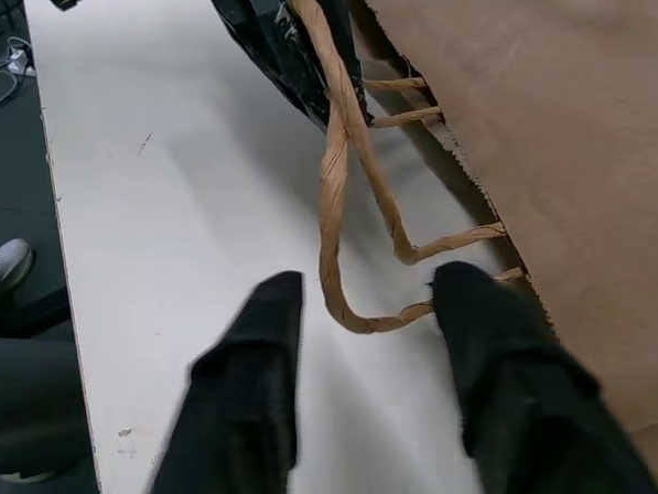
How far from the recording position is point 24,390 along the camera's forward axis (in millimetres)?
296

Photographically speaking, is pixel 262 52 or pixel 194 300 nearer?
pixel 262 52

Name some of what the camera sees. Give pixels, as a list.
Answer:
- paper-cord handle (337,192)

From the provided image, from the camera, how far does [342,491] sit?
132mm

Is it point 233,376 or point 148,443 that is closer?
point 233,376

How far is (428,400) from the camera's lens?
145 mm

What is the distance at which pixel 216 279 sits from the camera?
0.179 meters

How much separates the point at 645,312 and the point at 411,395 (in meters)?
0.074

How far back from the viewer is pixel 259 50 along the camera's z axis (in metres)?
0.114

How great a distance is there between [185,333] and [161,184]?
0.264ft

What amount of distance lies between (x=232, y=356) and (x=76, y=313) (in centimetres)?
14.1

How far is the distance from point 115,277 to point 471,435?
15.9 centimetres

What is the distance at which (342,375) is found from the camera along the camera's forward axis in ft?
0.496

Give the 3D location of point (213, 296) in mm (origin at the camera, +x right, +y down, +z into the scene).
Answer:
(-47, 20, 175)

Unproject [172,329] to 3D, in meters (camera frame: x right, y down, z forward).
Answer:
(-0.061, 0.032, 0.169)

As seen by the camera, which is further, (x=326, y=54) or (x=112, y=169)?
(x=112, y=169)

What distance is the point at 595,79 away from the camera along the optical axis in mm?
124

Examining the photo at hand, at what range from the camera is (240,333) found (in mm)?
69
